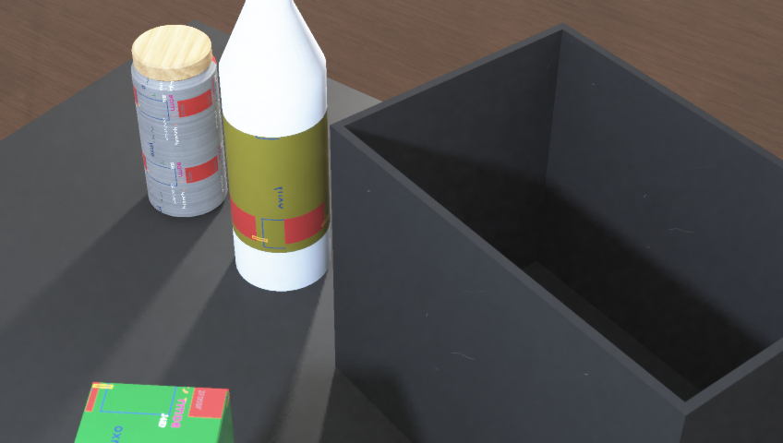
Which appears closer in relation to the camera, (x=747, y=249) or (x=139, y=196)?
(x=747, y=249)

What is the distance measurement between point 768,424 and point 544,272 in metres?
0.34

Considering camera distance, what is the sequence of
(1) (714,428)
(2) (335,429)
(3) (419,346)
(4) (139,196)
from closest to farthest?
(1) (714,428), (3) (419,346), (2) (335,429), (4) (139,196)

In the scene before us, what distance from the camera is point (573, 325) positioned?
705mm

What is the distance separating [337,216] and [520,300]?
0.599 feet

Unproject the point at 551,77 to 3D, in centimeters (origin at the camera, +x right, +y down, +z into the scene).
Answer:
(11.4, -10.2, 94.6)

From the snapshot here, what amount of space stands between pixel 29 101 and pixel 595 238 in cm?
177.1

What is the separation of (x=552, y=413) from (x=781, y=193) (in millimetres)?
203

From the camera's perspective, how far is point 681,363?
0.96 metres

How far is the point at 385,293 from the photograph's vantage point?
34.13 inches

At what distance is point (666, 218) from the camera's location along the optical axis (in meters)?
0.92

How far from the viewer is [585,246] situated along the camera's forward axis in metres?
1.00

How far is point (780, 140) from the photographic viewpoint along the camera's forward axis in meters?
2.47

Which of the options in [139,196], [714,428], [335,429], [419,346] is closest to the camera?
[714,428]

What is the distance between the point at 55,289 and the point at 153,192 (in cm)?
11.5

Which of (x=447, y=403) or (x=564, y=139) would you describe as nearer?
(x=447, y=403)

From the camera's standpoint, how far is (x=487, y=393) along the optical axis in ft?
2.66

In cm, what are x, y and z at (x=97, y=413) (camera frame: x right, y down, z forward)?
(-14.5, 9.4, 65.7)

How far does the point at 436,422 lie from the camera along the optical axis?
2.893 feet

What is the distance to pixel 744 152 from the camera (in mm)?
829

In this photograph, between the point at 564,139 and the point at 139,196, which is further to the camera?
the point at 139,196

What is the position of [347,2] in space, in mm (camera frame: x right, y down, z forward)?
(-93, -463, 2817)

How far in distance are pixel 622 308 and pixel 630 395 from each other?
1.027 feet
